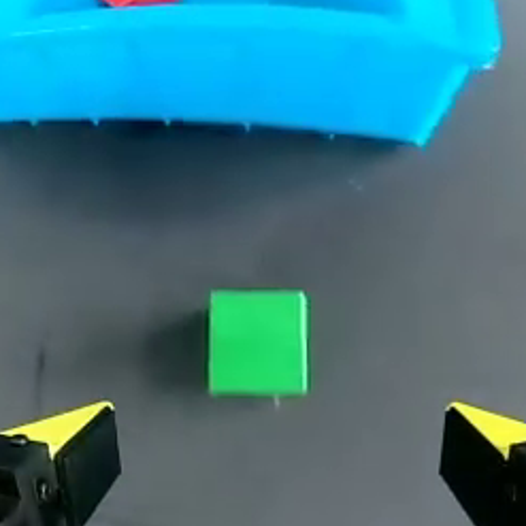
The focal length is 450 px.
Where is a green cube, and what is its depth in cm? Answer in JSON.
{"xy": [260, 329], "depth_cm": 13.4}
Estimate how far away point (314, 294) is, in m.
0.165
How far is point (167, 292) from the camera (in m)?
0.166
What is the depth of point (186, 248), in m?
0.171
